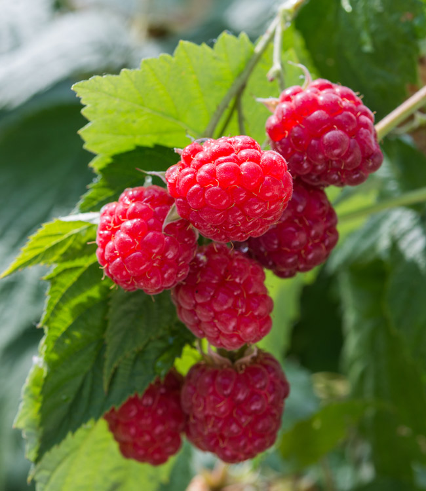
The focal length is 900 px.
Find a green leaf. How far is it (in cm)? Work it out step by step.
Position in the image: (92, 355)
Edges: (29, 454), (139, 292)
Apparent span = √((139 - 29)² + (454 - 292)²) = 196 px
Actual span ≈ 3.7 cm
Distance = focal length × actual span / apparent span = 900 × 3.7 / 196 = 17.0 cm
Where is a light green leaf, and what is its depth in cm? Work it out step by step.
Position in the image: (161, 96)
Edges: (81, 134), (251, 53)
Apparent span = √((251 - 81)² + (134 - 53)²) = 188 px
Actual span ≈ 3.8 cm
Distance = focal length × actual span / apparent span = 900 × 3.8 / 188 = 18.2 cm
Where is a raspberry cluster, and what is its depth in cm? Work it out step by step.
Position in the image: (232, 273)
Edges: (154, 464), (319, 79)
Apparent span = √((319 - 154)² + (464 - 79)²) = 419 px
Actual span ≈ 7.5 cm
Distance = focal length × actual span / apparent span = 900 × 7.5 / 419 = 16.1 cm
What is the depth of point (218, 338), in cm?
15.9
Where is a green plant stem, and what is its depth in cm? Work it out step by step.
Position in the image: (277, 57)
Edges: (280, 88), (281, 18)
Apparent span = √((281 - 280)² + (88 - 18)²) = 70 px
Actual span ≈ 1.3 cm
Distance = focal length × actual span / apparent span = 900 × 1.3 / 70 = 16.7 cm
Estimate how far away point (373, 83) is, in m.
0.204
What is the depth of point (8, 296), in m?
0.254
